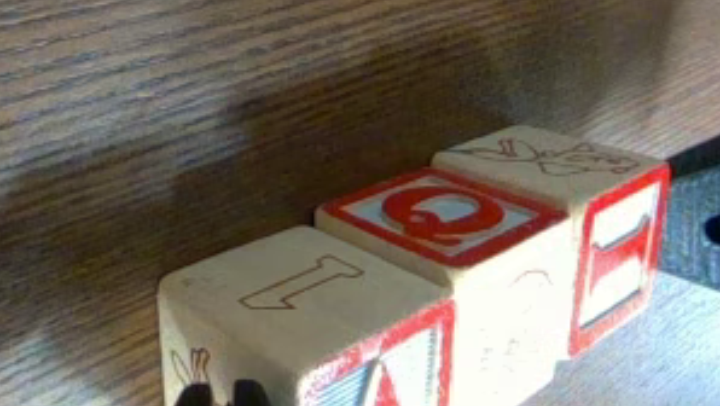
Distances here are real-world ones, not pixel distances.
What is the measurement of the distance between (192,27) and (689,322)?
0.223 m

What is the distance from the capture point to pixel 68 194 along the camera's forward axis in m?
0.098

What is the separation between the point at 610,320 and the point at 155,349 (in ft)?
0.271

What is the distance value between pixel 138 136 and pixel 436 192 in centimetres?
5.5

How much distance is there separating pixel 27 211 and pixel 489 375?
0.073m

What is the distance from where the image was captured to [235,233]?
12.1cm

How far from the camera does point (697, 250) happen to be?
0.569ft

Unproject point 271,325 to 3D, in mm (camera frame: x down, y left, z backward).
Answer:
(16, 12, -103)

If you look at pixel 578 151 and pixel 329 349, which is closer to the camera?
pixel 329 349

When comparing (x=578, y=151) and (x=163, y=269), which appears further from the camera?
(x=578, y=151)

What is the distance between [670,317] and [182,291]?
0.639 feet

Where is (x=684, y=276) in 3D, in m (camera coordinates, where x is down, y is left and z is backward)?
(0.015, -0.066, -0.177)

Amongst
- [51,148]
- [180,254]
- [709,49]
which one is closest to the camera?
[51,148]

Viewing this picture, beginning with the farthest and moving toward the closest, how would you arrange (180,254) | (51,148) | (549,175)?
(549,175) > (180,254) > (51,148)

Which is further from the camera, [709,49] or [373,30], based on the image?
[709,49]

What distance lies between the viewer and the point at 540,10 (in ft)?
0.539

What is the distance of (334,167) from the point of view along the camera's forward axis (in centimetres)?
13.3

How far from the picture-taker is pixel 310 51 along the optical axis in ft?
0.400

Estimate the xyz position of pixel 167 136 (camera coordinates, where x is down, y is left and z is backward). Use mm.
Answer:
(-9, 27, -107)

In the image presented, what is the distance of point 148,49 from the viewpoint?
0.100m

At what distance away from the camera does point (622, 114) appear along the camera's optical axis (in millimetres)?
203

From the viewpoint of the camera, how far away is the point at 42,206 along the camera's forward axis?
0.096 meters

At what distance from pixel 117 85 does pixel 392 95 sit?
0.179ft
